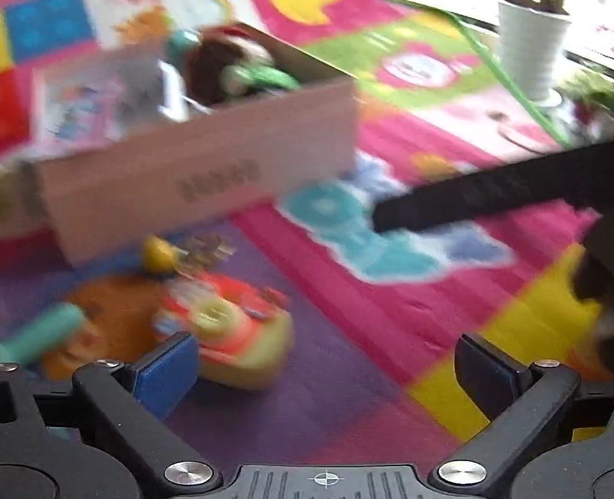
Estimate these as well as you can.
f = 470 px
Find the distance between the red-orange toy and the camera.
About 0.183 meters
Camera distance of the spot at 550,342?
About 0.199 meters
Give me the range from the camera to the spot at 355,22.
About 0.562 meters
